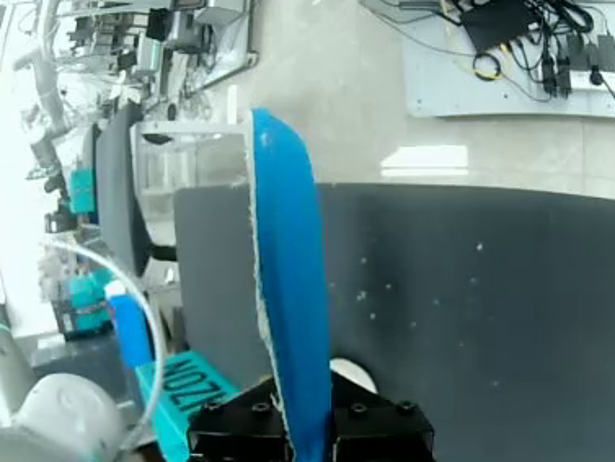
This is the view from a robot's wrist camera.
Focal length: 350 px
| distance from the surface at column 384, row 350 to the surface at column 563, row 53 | 803 mm. |
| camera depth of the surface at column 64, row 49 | 2532 mm. |
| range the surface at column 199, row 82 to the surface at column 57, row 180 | 1238 mm. |
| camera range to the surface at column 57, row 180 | 1196 mm. |
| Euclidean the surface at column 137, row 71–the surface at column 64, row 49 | 1048 mm. |
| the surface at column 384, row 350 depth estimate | 332 mm. |
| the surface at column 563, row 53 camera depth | 570 mm. |
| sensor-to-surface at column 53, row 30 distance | 1090 mm. |
